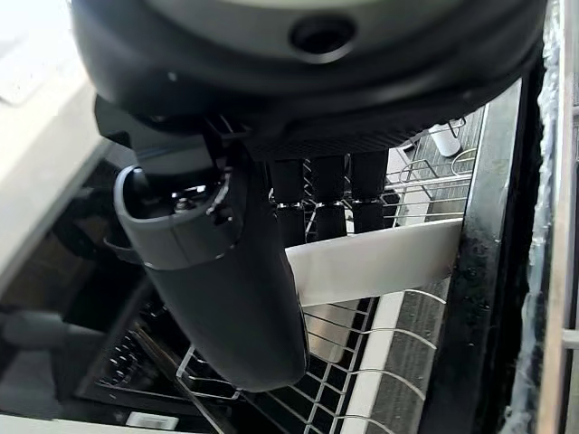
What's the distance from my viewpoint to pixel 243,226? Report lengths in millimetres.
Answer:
67 millimetres
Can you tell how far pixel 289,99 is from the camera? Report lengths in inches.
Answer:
2.0 inches
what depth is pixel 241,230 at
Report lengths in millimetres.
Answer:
66 millimetres
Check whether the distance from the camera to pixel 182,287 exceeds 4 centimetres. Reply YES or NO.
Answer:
YES
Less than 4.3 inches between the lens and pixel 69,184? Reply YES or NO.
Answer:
NO
